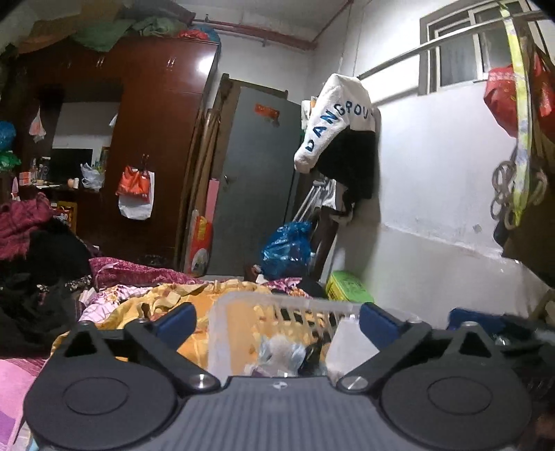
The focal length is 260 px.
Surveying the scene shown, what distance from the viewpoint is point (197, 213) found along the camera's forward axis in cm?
237.7

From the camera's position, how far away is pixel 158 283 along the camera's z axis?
3.474 ft

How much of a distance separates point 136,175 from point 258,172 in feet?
3.941

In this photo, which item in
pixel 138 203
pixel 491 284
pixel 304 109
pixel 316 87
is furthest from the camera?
pixel 316 87

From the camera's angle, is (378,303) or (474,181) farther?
(378,303)

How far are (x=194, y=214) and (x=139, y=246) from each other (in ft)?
2.005

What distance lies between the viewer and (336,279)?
49.50 inches

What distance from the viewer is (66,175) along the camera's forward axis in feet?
6.207

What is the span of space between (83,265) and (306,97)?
104.31 inches

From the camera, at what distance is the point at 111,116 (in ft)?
6.945

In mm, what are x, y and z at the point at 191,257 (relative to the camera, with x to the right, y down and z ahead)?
(-819, 100, 2389)

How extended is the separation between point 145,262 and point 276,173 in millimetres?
1566

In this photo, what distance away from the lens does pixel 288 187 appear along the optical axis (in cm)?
266.9

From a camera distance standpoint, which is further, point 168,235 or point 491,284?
point 168,235

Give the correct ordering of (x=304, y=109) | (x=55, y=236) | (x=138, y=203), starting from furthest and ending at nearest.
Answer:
(x=138, y=203), (x=304, y=109), (x=55, y=236)

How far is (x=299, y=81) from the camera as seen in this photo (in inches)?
101.57

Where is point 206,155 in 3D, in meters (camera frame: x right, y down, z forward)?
(-0.705, -0.917, 2.408)

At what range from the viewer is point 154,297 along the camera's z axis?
0.929 m

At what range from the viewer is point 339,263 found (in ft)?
5.066

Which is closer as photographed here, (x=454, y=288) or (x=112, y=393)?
(x=112, y=393)

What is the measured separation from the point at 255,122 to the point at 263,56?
97.5 centimetres

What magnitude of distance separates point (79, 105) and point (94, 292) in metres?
2.556

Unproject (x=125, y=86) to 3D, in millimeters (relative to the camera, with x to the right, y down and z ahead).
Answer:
(-1371, -1456, 1700)
